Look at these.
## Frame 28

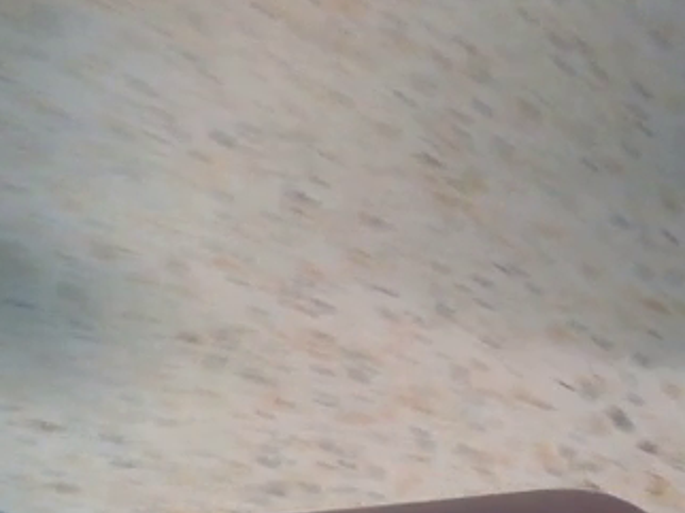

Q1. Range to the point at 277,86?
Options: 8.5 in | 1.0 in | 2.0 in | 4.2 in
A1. 8.5 in

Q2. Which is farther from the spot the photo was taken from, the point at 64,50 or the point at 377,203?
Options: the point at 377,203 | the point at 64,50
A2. the point at 64,50

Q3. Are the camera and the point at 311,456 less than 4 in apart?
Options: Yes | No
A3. No

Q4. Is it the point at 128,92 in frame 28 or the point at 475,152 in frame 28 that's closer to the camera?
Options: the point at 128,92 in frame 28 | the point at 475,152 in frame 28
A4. the point at 475,152 in frame 28

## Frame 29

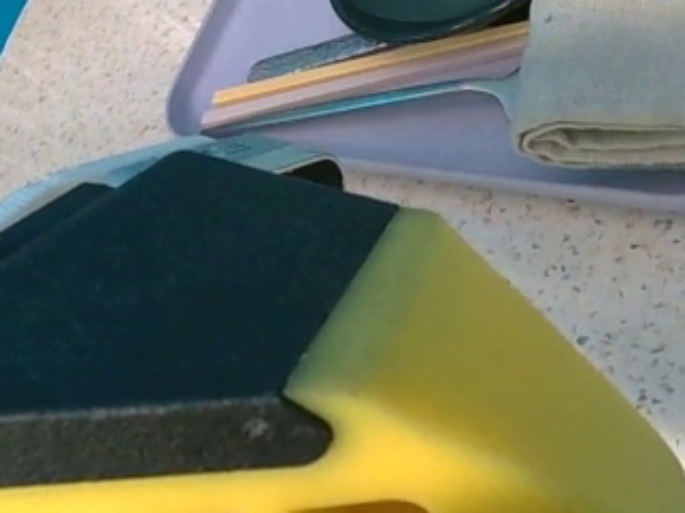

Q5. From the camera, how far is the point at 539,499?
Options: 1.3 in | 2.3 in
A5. 2.3 in

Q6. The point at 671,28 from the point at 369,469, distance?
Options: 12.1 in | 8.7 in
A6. 8.7 in

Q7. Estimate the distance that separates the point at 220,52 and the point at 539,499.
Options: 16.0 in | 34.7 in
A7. 16.0 in

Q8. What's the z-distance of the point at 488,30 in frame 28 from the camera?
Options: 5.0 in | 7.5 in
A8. 7.5 in

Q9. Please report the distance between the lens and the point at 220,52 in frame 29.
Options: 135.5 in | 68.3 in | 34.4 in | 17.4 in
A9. 17.4 in

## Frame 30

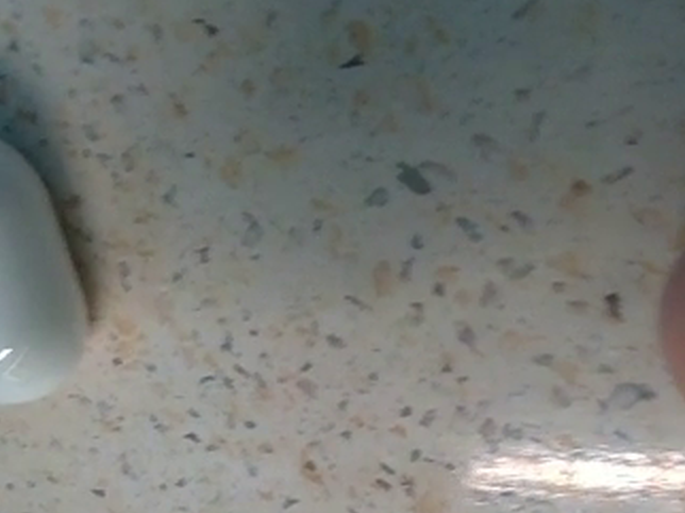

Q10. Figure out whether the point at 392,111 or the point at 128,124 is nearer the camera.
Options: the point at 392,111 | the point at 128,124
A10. the point at 392,111

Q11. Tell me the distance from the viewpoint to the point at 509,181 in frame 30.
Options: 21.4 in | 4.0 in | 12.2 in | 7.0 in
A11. 4.0 in

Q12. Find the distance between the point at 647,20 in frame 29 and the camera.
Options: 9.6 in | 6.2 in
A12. 9.6 in

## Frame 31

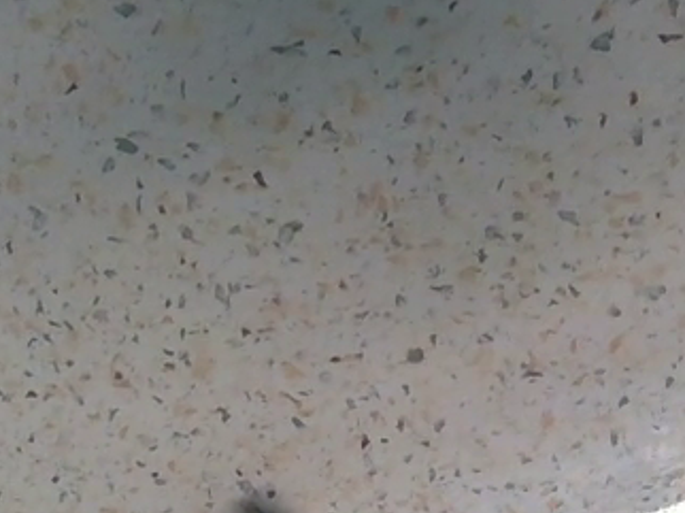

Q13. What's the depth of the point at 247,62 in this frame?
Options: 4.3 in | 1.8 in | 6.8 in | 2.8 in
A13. 6.8 in

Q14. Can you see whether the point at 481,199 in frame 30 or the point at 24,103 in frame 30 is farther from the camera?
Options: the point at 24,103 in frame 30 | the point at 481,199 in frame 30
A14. the point at 24,103 in frame 30

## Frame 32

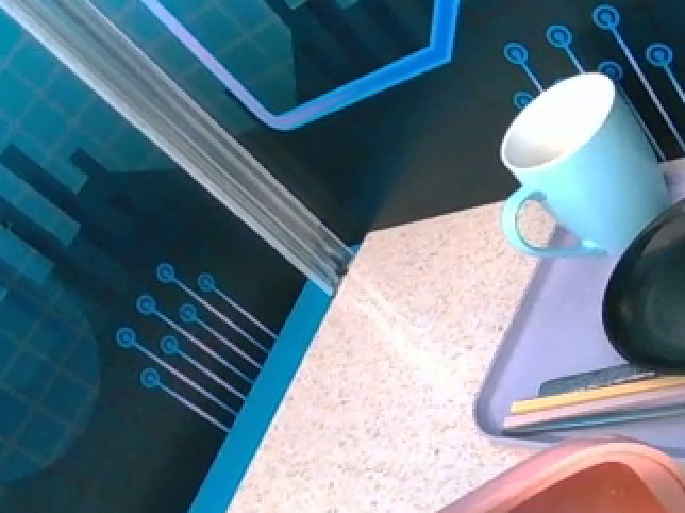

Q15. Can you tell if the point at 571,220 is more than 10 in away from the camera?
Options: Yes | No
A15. Yes

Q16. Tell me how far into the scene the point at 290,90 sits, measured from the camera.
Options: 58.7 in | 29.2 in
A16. 29.2 in

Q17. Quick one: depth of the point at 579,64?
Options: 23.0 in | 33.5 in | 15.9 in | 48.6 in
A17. 23.0 in

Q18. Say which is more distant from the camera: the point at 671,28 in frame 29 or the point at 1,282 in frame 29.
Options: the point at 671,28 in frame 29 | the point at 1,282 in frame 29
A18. the point at 671,28 in frame 29

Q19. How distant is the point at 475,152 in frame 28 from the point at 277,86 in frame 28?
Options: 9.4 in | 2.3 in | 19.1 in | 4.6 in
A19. 2.3 in

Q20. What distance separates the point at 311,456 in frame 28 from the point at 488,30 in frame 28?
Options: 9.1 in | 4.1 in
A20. 4.1 in

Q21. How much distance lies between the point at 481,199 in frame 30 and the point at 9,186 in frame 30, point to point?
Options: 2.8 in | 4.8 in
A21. 2.8 in

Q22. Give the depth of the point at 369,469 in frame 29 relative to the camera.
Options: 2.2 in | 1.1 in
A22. 2.2 in

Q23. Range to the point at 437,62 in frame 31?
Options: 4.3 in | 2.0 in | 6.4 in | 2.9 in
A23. 6.4 in

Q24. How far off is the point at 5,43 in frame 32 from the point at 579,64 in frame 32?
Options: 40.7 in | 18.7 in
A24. 18.7 in

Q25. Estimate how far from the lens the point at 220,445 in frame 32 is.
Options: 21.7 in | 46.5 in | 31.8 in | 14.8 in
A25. 31.8 in

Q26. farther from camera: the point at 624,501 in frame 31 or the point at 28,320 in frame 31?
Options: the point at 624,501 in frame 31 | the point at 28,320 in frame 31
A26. the point at 28,320 in frame 31

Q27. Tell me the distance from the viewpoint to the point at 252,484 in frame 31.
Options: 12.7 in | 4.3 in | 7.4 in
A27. 7.4 in

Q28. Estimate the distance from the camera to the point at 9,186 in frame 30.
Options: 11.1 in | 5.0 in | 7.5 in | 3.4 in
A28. 5.0 in

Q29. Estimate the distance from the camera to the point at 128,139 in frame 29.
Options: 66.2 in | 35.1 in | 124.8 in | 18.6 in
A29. 18.6 in

